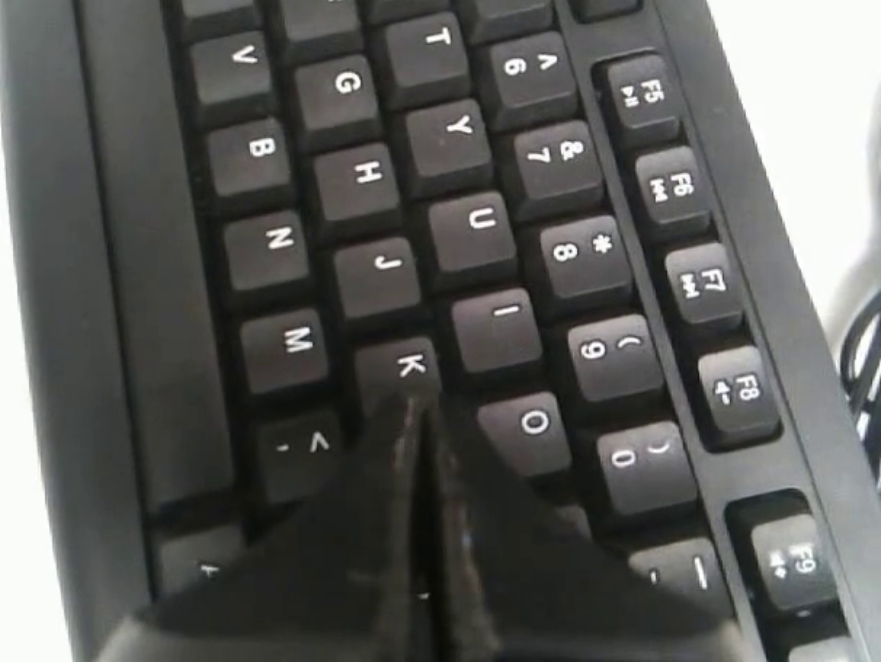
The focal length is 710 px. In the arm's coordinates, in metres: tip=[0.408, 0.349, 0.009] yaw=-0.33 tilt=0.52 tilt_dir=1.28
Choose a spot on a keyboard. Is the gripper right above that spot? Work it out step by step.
Keyboard: at (317, 189)
Going straight down, the gripper lands at: (423, 480)
Error right in the image ≈ -0.021 m
Error up in the image ≈ 0.053 m
Image right, in the arm's axes = (cos(yaw), sin(yaw)) = (cos(-0.33), sin(-0.33)) = (0.946, -0.324)
Image up, in the arm's axes = (-sin(yaw), cos(yaw)) = (0.324, 0.946)
Move = error right × image right + error up × image up = -0.021 × (0.946, -0.324) + 0.053 × (0.324, 0.946) = (-0.003, 0.057) m
New position = tip + move = (0.408, 0.349) + (-0.003, 0.057) = (0.405, 0.406) m
Distance to move = √((-0.003)² + 0.057²) = 0.057 m
Lined up (within 0.02 m)? 0.057 ≥ 0.02, so no
